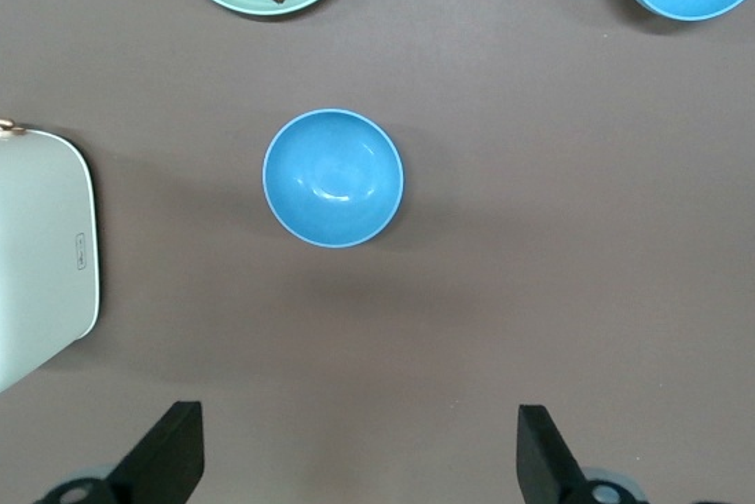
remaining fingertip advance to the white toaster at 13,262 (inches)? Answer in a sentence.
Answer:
Depth-wise, along the approach, the white toaster at 13,262 lies in front of the fingers by 11.2 inches.
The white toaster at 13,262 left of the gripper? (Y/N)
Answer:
Y
